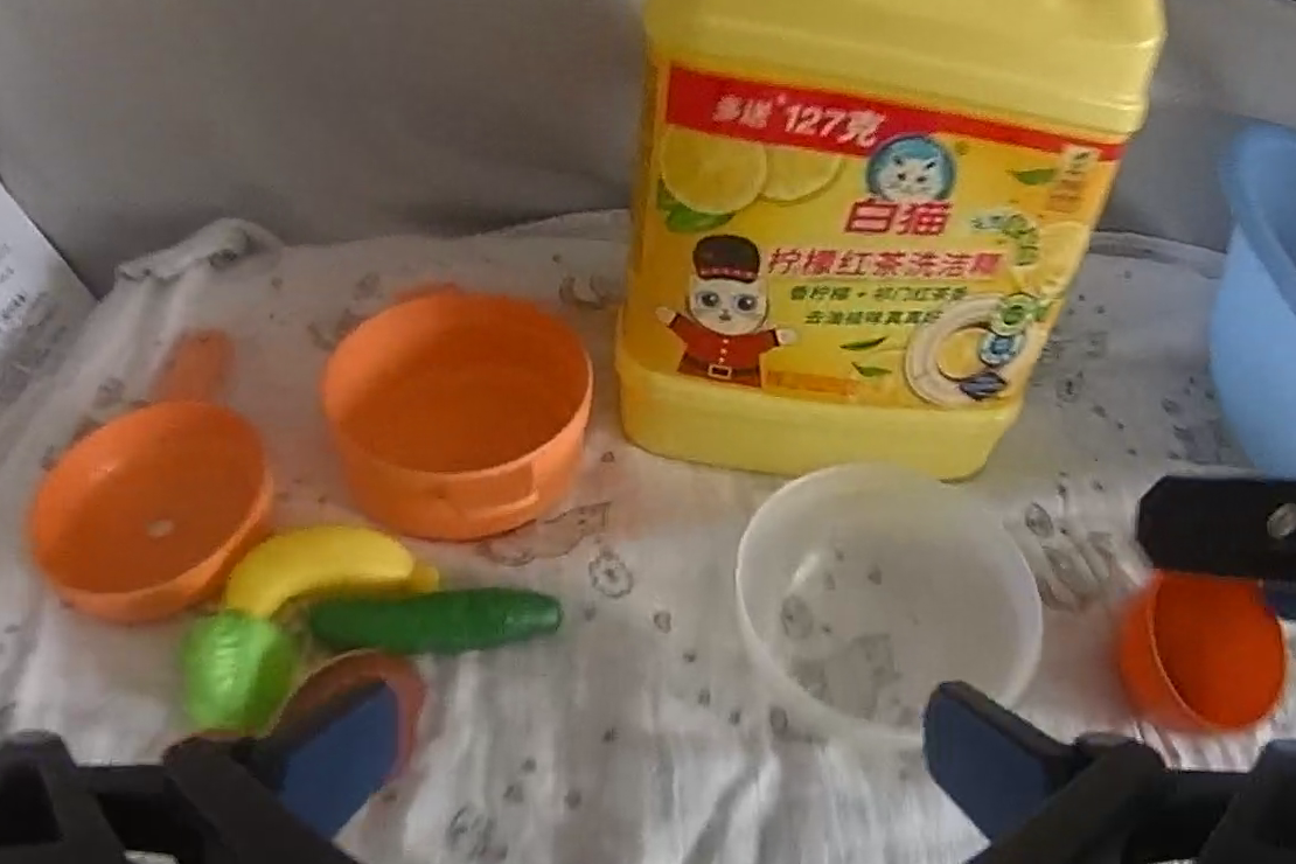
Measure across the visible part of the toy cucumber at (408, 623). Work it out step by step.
True span ~ 7.9 cm
Endpoints: (305, 628), (562, 617)
Apparent span = sqrt((562 - 305)**2 + (628 - 617)**2) = 257 px
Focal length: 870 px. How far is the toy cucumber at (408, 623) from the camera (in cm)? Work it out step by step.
Distance = focal length * true span / apparent span = 870 * 7.9 / 257 = 26.7 cm
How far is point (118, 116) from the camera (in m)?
0.36
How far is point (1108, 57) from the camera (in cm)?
19.9
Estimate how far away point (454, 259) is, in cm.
37.1
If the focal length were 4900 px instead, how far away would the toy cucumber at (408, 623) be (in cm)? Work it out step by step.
Distance = focal length * true span / apparent span = 4900 * 7.9 / 257 = 150.6 cm
